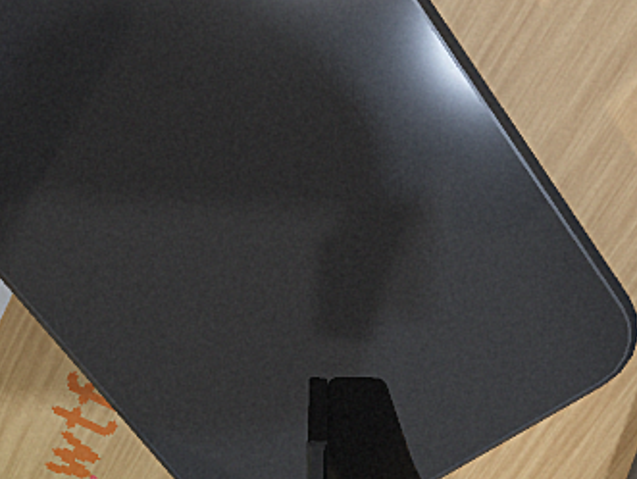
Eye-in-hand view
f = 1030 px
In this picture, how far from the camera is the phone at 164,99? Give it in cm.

14.7

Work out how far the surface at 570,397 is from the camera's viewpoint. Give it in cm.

16.2

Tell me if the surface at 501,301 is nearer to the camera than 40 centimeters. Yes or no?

Yes

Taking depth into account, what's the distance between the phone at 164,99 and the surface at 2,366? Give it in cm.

5.7

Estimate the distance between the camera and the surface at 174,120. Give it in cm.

14.8

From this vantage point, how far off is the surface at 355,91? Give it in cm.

14.6

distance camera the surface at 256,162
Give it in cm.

15.0

